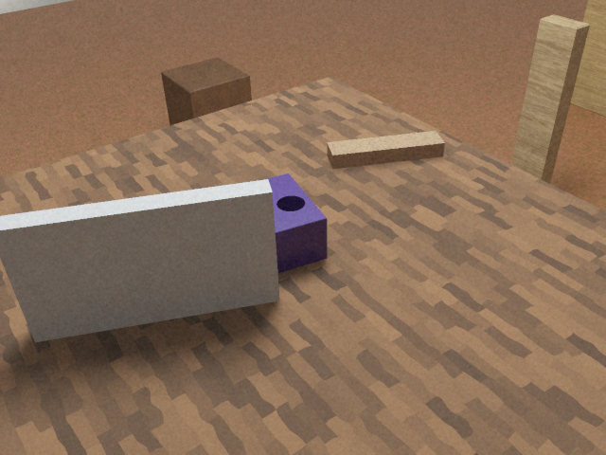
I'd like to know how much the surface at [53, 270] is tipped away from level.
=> 90 degrees
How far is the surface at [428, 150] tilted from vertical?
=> 1 degree
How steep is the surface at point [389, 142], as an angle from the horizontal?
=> 0 degrees
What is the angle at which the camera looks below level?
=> 36 degrees
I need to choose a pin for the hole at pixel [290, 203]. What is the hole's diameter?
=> 0.029 metres
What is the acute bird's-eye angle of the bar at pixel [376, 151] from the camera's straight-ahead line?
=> 81 degrees
